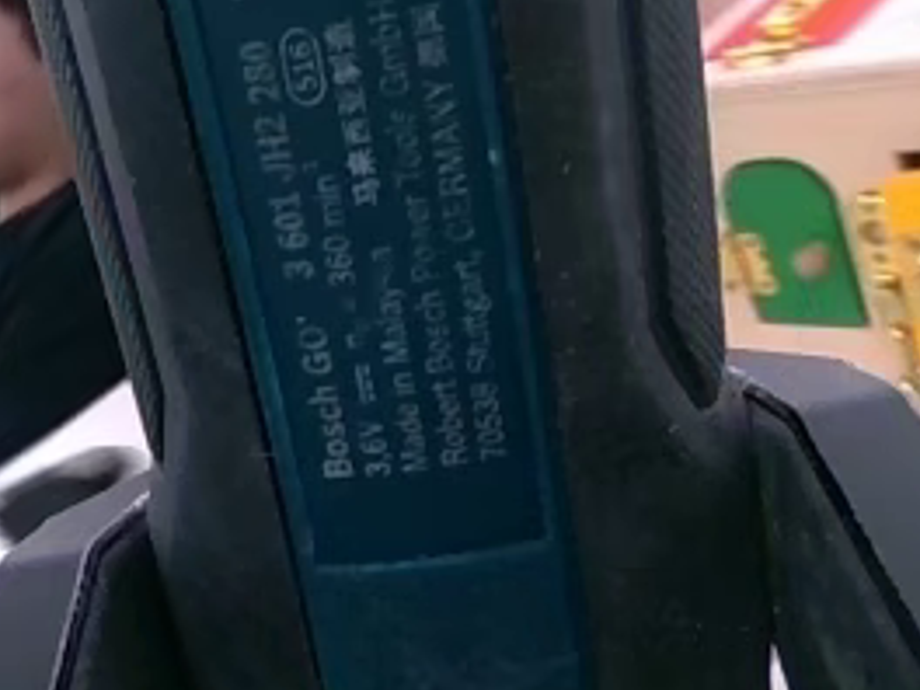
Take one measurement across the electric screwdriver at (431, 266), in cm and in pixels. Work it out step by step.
Real size ≈ 3.2 cm
Edges: (118, 314), (711, 224)
Size in pixels = √((711 - 118)² + (314 - 224)²) = 600 px
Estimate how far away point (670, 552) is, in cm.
7.4
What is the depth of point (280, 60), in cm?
6.5
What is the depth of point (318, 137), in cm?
6.5
